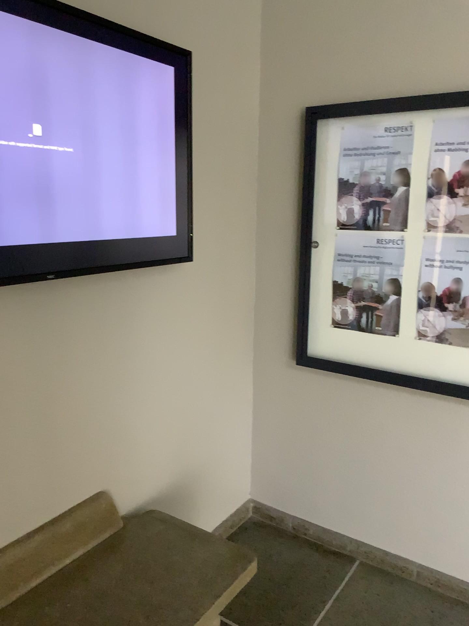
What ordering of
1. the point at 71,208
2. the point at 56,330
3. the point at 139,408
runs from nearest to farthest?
the point at 71,208 < the point at 56,330 < the point at 139,408

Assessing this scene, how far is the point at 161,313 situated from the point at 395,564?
1528 millimetres

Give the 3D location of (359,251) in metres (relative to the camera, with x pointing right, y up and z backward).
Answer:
(0.53, 0.23, -2.20)

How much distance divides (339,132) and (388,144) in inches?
8.7

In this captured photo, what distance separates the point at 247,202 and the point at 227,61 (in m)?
0.60

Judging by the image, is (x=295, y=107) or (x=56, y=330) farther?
(x=295, y=107)

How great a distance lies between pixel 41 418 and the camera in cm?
159

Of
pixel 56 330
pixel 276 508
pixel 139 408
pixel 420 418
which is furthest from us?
pixel 276 508

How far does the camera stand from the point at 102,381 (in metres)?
1.79

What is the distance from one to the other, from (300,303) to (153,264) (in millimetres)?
821

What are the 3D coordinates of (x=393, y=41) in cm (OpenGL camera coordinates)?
(61, 101, -199)

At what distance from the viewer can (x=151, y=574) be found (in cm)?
162

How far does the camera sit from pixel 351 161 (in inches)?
84.9

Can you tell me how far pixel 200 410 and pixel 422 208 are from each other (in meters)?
1.25

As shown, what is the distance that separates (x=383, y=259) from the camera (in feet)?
7.05

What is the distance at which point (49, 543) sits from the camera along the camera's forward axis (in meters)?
1.62

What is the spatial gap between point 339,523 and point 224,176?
5.56 feet

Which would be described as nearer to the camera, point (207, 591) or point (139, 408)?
point (207, 591)

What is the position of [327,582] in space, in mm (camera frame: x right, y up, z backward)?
(404, -1187, -2238)

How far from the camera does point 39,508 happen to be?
5.32 feet

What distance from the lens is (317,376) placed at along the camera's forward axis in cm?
241

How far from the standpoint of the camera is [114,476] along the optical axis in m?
1.90
